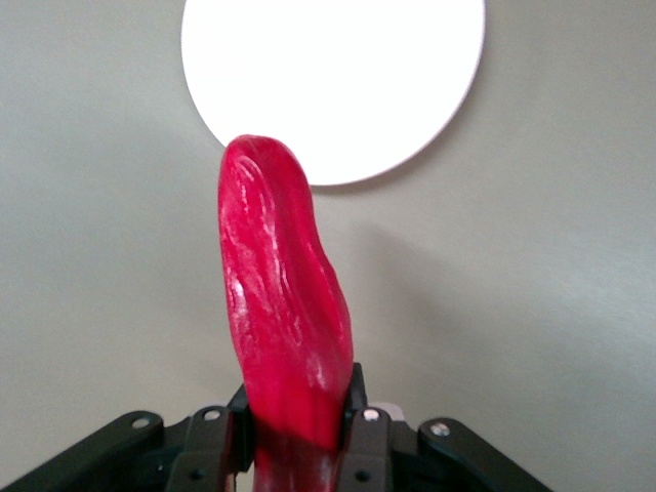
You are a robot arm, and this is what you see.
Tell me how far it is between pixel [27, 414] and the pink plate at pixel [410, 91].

Approximately 0.409 m.

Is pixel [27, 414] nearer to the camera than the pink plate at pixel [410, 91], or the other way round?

The pink plate at pixel [410, 91].

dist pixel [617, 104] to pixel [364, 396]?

Approximately 0.251 m.

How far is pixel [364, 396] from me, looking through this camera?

Approximately 0.135 m.

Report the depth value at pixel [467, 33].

Approximately 0.243 m.

